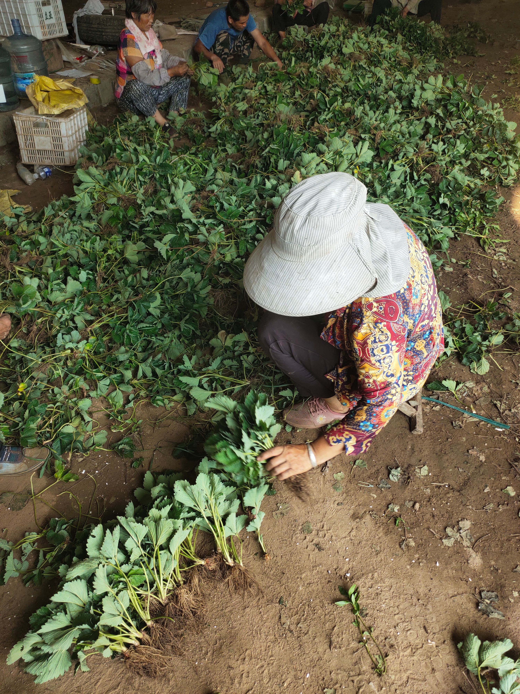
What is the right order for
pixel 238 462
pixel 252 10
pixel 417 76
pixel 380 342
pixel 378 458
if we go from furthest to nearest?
1. pixel 252 10
2. pixel 417 76
3. pixel 378 458
4. pixel 238 462
5. pixel 380 342

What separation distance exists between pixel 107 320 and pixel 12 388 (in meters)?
0.55

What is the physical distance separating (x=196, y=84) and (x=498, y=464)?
4.56 metres

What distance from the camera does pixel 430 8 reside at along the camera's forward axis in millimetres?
6738

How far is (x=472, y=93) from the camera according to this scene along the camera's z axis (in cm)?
401

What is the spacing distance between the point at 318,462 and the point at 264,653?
2.17 feet

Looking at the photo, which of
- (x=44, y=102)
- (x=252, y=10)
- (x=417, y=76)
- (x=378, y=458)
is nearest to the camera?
(x=378, y=458)

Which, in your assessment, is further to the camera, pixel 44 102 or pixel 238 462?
pixel 44 102

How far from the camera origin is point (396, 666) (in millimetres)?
1496

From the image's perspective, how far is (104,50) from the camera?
538cm

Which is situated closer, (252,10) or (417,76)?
(417,76)

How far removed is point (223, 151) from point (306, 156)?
2.54ft

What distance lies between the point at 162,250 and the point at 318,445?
55.5 inches

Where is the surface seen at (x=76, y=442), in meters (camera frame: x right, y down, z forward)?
(-0.84, 0.44, 2.10)

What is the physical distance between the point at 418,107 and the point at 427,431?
9.44 feet

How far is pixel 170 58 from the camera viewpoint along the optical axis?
440 centimetres

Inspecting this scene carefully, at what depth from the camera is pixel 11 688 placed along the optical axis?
1487 mm

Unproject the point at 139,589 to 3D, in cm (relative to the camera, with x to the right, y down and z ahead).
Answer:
(-41, 83, 158)

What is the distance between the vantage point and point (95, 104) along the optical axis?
462 cm

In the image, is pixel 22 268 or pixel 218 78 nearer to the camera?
pixel 22 268

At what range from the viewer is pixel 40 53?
4.26 meters

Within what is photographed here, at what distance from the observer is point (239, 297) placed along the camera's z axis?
246cm

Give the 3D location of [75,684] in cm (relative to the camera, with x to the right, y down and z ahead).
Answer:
(-59, 108, 148)
